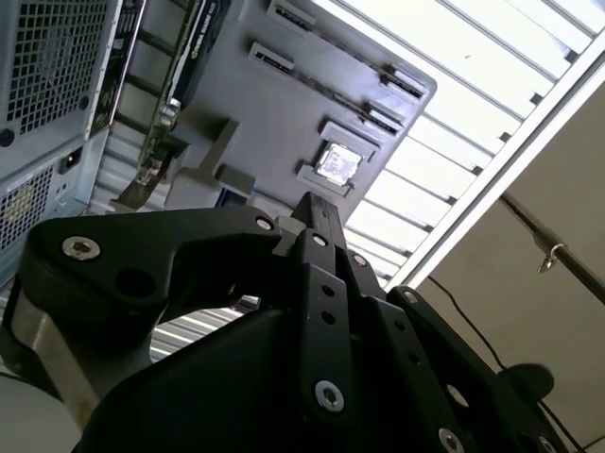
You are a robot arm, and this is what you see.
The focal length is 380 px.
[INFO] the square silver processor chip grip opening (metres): 0.038
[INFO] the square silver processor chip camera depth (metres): 0.354
